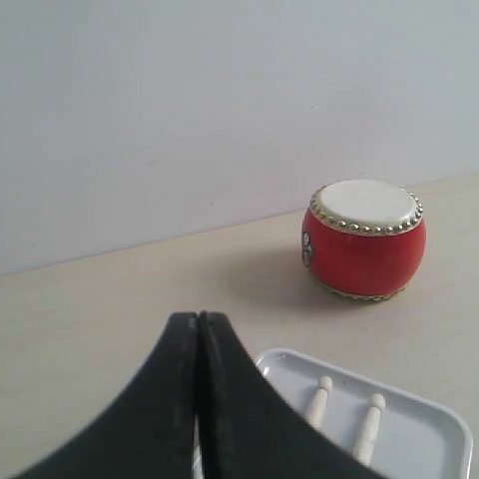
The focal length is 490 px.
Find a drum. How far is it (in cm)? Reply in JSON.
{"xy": [362, 227], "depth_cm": 53.3}
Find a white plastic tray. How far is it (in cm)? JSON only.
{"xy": [424, 441], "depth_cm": 41.6}
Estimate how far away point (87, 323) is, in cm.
57.6
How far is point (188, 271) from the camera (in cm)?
65.1
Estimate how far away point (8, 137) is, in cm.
58.3
